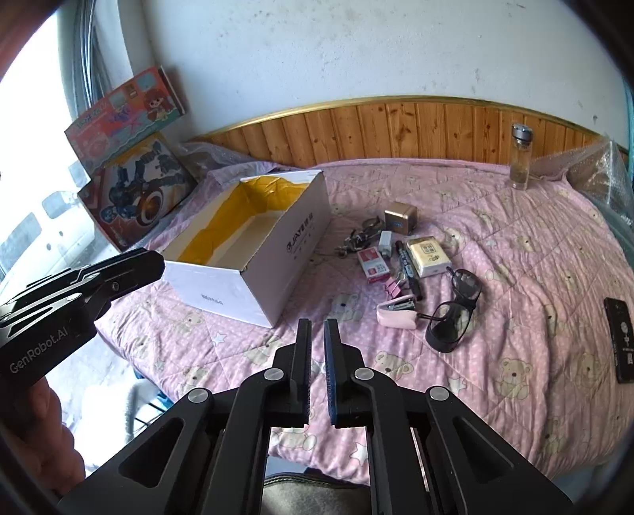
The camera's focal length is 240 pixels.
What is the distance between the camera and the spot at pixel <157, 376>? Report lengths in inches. 12.6 inches or so.
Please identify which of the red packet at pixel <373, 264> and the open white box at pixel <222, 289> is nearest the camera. The closer one is the open white box.
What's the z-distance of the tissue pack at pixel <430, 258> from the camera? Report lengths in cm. Close to 35.9 centimeters.
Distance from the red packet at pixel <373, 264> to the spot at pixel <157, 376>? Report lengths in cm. It comes to 41.6 centimeters.
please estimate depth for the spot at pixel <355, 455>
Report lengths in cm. Depth: 19.8 centimeters.
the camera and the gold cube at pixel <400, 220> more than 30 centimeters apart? yes
